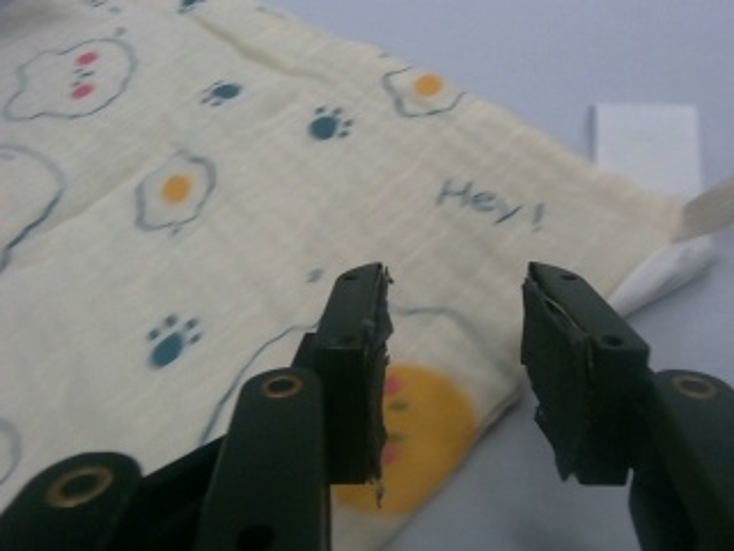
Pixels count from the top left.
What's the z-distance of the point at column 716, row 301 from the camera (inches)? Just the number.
4.7
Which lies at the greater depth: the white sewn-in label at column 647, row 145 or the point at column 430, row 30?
point at column 430, row 30
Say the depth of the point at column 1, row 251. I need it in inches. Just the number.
7.1
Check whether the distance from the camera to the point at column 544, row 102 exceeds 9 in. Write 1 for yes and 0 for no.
0
